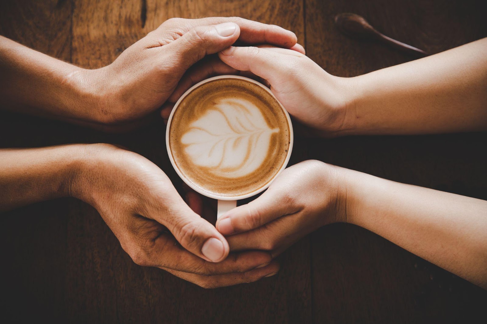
Measured from the camera, the wooden spoon is 29.3 cm away.
The real-world distance between the wooden spoon located at [370, 33] and the white ceramic coffee cup located at [228, 200] is approximately 20.1 cm.
The Euclidean distance from the surface at [468, 114] to the surface at [354, 233] measures 13.4 cm.
From the lens, the white ceramic coffee cup is about 24.5 cm away.
